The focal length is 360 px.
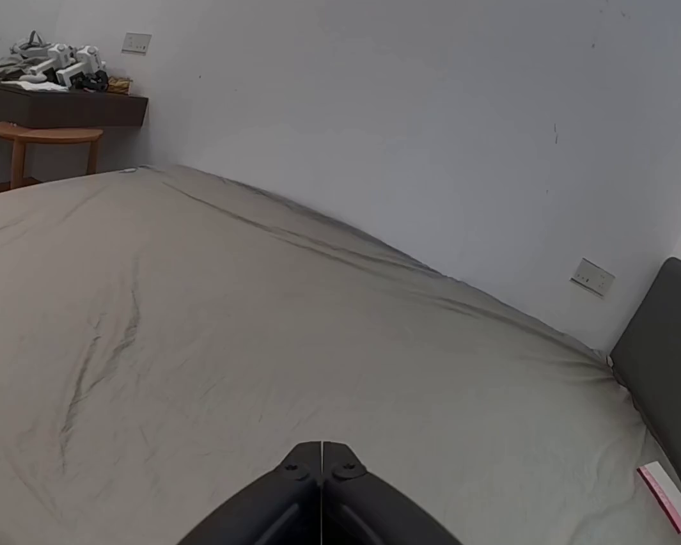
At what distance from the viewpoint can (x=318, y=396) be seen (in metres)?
0.522

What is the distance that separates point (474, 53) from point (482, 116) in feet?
0.762

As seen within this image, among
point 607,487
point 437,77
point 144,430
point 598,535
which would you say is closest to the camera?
point 144,430

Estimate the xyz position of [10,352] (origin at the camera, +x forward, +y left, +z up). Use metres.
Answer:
(0.342, 0.440, -0.101)

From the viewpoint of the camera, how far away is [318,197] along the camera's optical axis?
4.470ft

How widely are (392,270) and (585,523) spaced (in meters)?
0.871

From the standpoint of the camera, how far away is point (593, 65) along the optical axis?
96.7cm

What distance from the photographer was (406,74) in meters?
1.151

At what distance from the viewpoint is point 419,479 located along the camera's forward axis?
438 millimetres

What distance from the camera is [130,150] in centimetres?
149.2

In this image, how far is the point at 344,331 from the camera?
71.6 cm

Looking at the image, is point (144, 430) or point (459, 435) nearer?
point (144, 430)

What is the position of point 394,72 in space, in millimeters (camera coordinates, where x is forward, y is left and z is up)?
(1158, -196, 707)

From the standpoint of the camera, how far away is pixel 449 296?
1125mm

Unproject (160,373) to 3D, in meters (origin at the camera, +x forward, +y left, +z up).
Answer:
(0.442, 0.245, -0.136)

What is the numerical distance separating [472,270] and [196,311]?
103.0cm

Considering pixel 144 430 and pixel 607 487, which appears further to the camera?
pixel 607 487

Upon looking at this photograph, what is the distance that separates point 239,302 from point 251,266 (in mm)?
169

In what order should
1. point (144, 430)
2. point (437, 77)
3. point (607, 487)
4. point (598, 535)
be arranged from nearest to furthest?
1. point (144, 430)
2. point (598, 535)
3. point (607, 487)
4. point (437, 77)

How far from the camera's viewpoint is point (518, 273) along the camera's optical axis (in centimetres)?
126.5

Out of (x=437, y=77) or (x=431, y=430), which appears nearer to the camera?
(x=431, y=430)

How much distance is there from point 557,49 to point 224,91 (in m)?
1.273

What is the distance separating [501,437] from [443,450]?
15.2 centimetres
